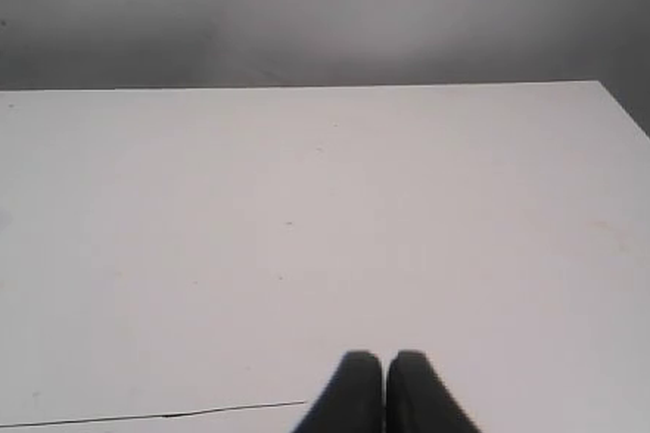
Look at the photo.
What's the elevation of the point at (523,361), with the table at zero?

0.00 m

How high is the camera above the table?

0.26 m

